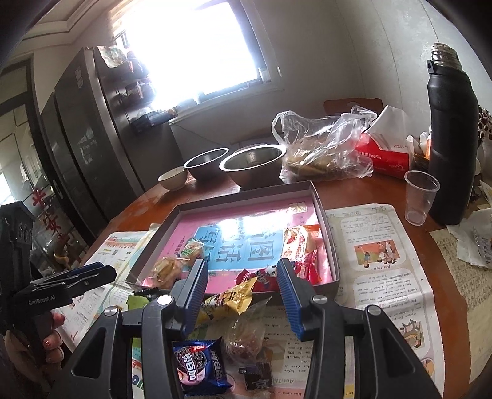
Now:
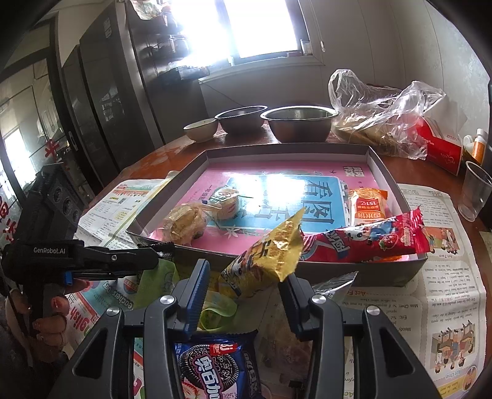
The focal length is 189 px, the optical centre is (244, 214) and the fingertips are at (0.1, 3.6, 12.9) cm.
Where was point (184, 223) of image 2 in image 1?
[166, 272]
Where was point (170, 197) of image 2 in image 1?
[153, 250]
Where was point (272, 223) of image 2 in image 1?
[228, 265]
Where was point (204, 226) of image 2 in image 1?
[180, 272]
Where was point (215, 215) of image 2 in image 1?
[187, 264]
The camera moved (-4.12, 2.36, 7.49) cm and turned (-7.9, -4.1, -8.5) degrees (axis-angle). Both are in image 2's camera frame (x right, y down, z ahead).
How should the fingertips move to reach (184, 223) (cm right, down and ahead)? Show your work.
Same point in image 1: (166, 272)
Lens distortion: too large to triangulate
Depth by eye: about 18.6 cm
Right of the camera = (x - centre x) * depth / focal length = (184 - 244) * 18.6 / 189 = -5.9 cm
Down from the camera = (y - centre y) * depth / focal length = (223 - 214) * 18.6 / 189 = 0.9 cm
From the fingertips = (right, down, depth) - fingertips = (-5.9, 0.9, 18.6) - (0.1, 3.6, 12.9) = (-6.0, -2.7, 5.7) cm
If I closed now, would that point be between the fingertips? no
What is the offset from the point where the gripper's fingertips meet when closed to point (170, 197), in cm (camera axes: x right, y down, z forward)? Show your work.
Same point in image 1: (153, 250)
Lens distortion: too large to triangulate
Depth by eye: about 26.5 cm
Right of the camera: about -11.0 cm
Down from the camera: about -2.6 cm
From the fingertips = (right, down, depth) - fingertips = (-11.0, -2.6, 26.5) - (0.1, 3.6, 12.9) = (-11.1, -6.2, 13.6) cm
If I closed now, would that point be between the fingertips? no
